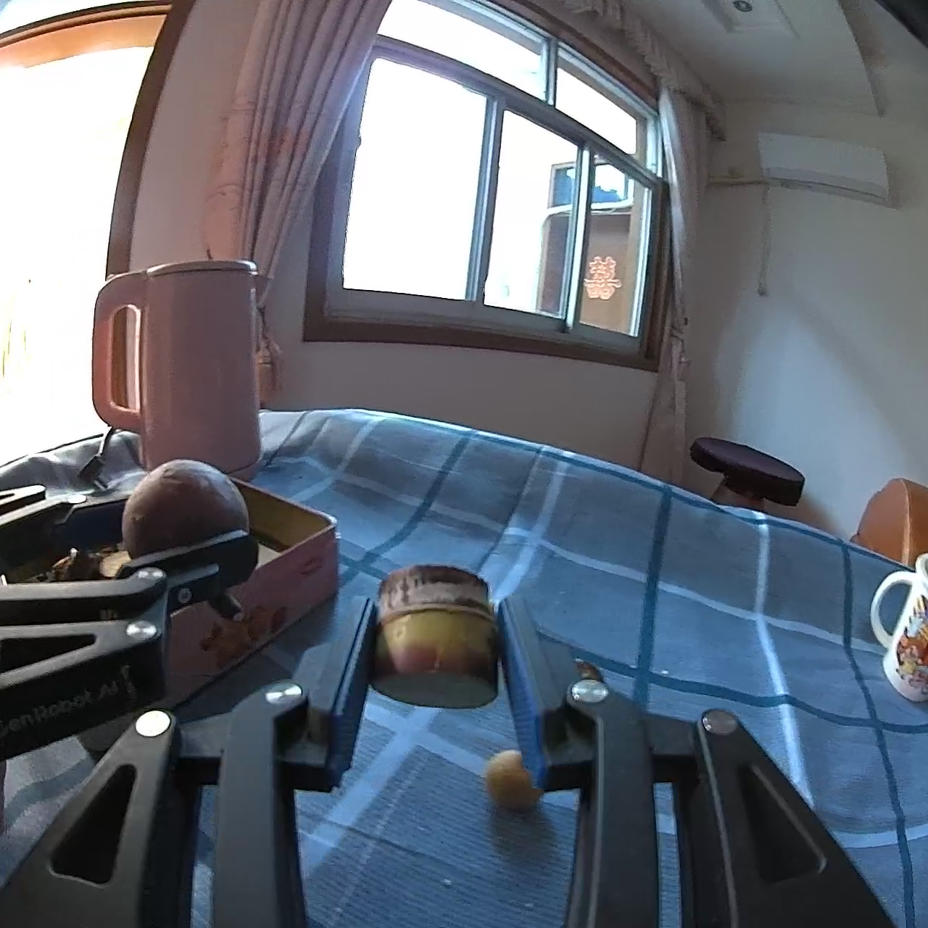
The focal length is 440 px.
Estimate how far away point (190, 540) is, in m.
0.132
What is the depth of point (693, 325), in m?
2.138
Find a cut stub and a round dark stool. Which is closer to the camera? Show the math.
Cut stub: pixel (436, 656), depth: about 9.8 cm
Round dark stool: pixel (754, 475), depth: about 159.2 cm
Depths: 9.8 < 159.2
Answer: cut stub
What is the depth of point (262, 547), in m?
0.318
